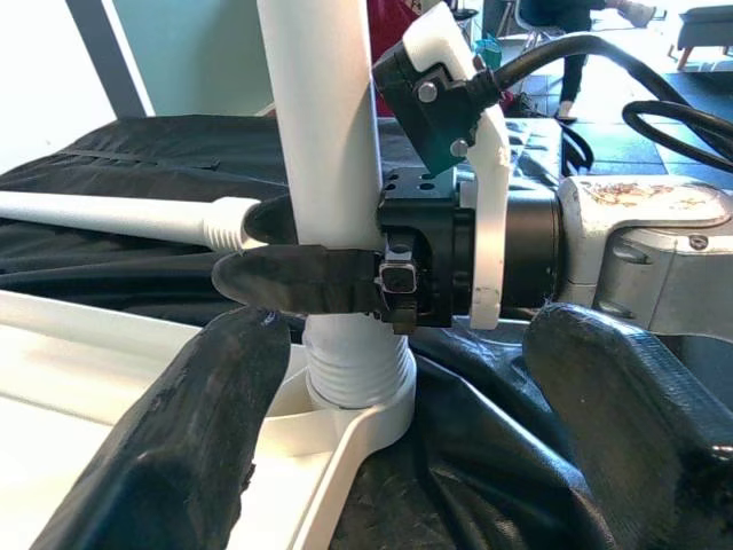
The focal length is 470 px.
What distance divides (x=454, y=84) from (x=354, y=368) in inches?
5.25

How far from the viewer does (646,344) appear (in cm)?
7.4

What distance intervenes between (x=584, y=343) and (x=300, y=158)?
106 mm

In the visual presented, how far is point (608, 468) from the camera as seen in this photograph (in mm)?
75

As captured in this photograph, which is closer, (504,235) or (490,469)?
(504,235)

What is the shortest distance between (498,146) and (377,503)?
0.575 feet

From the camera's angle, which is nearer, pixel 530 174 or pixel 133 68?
pixel 530 174

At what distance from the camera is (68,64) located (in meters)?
0.725

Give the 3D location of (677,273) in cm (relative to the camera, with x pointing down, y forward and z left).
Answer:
(-0.1, 15.1, -10.0)

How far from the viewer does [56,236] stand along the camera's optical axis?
505mm

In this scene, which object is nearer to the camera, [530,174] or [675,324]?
[675,324]

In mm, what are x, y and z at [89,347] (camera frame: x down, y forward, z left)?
(48, 315, 193)

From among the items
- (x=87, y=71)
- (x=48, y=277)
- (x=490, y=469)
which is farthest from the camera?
(x=87, y=71)

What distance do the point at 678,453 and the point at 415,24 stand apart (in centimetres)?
13.4

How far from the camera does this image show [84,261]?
44.0 centimetres

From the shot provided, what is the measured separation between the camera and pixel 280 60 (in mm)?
144

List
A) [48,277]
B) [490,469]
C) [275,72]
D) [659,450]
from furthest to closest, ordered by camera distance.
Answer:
[48,277]
[490,469]
[275,72]
[659,450]

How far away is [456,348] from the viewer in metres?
0.290

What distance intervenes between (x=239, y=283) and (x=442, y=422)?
0.137 m

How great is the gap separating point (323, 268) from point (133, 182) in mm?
505

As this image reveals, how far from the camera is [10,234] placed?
514 millimetres

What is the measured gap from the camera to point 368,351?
216 mm

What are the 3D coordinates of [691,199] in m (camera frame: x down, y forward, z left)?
(-0.027, 0.158, -0.109)
